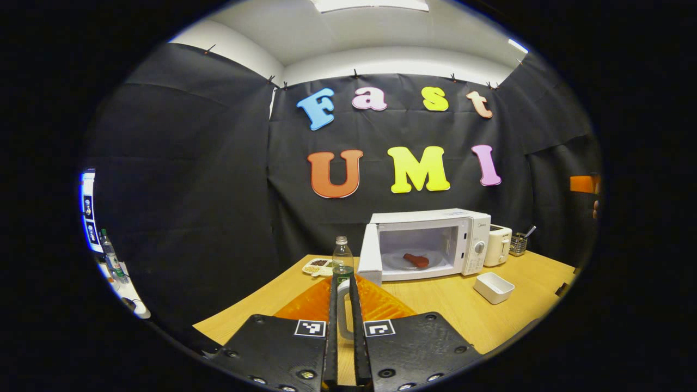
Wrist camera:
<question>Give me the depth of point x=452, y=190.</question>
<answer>0.847 m</answer>
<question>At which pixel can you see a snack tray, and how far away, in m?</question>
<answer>x=318, y=265, 0.648 m</answer>
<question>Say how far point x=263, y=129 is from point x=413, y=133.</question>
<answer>0.892 m</answer>
